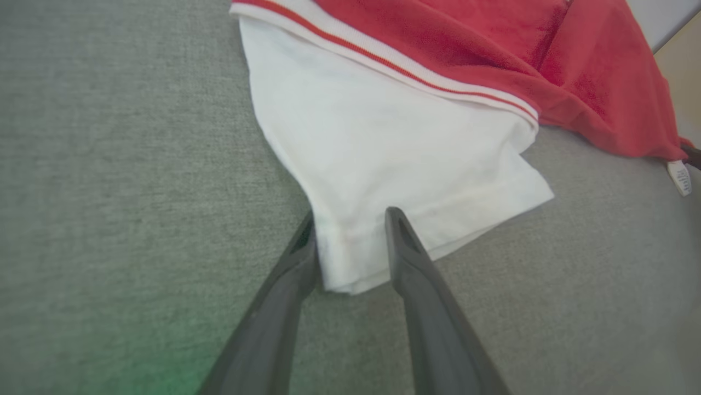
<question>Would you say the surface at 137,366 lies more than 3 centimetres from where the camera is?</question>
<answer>Yes.</answer>
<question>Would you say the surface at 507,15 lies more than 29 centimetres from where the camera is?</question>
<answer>No.</answer>
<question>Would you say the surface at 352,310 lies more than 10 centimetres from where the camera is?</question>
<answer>No.</answer>
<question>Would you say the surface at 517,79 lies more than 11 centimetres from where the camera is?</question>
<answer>Yes.</answer>
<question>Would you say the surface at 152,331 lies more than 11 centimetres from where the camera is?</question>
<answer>No.</answer>
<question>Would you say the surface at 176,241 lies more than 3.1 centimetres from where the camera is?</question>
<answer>Yes.</answer>
